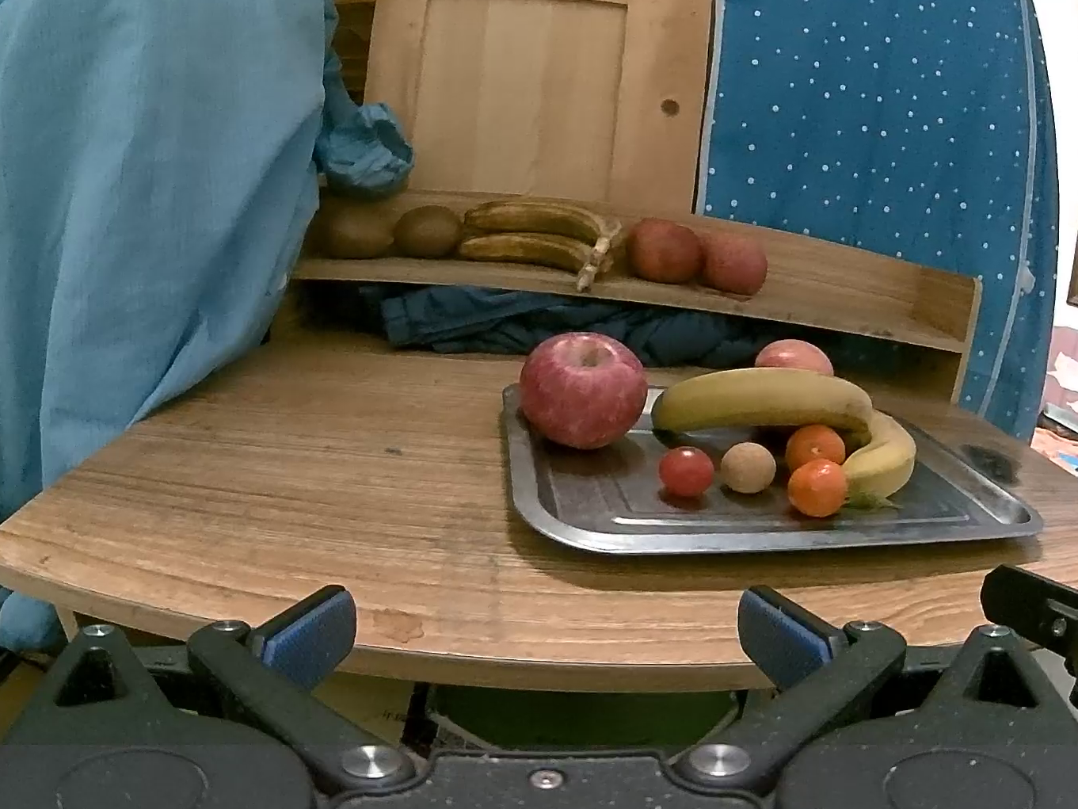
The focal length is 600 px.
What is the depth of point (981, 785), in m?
0.044
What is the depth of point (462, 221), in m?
0.517
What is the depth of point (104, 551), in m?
0.175
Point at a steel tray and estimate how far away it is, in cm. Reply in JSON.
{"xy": [599, 501], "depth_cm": 26.6}
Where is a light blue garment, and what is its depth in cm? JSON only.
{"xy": [124, 100], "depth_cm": 23.0}
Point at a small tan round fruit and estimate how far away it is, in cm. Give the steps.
Location: (748, 468)
Edge pixels: (748, 442), (748, 494)
Span in pixels = 494 − 442 = 52 px
Actual span ≈ 2.5 cm
Depth = focal length × actual span / span in pixels = 600 × 2.5 / 52 = 28.8 cm
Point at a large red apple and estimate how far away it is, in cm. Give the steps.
Location: (581, 386)
Edge pixels: (520, 373), (643, 405)
Span in pixels = √((643 − 520)² + (405 − 373)²) = 127 px
Actual span ≈ 6.4 cm
Depth = focal length × actual span / span in pixels = 600 × 6.4 / 127 = 30.2 cm
